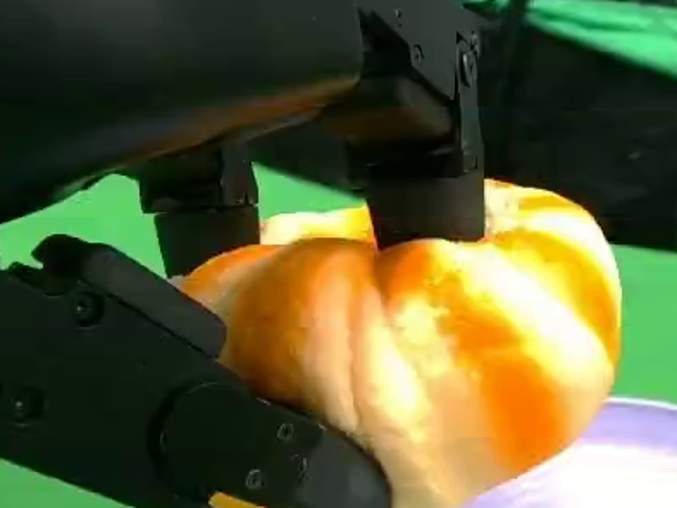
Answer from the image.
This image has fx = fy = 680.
How far is point 517,135 located from the bread at 453,343? Use a full sentence.

The direct distance between point 517,135 and the bread at 453,343 works out to 0.679 m.

If I'm looking through this camera, how far away is point 562,9? Use a full sentence.

Relative to the camera, point 562,9 sits at a depth of 0.753 m.

Ranking the bread at 453,343 and point 104,42 by distance from the camera, which comes out farther? Use a full sentence.

In this photo, of the bread at 453,343 and point 104,42, the more distant one is the bread at 453,343.

So how much further back is point 546,95 than point 660,371, then? Use a full sentence.

Along the viewing axis, point 546,95 lies beyond point 660,371 by 0.421 m.

What's the depth of point 634,314 in this frame? Use a full sentence.

From the lens, point 634,314 is about 0.367 m away.

Say the depth of point 517,135. Use a full sentence.

Point 517,135 sits 0.758 m from the camera.

What is the distance between point 562,9 and point 634,314, measured point to point? Use a full sentence.

The direct distance between point 562,9 and point 634,314 works out to 0.502 m.

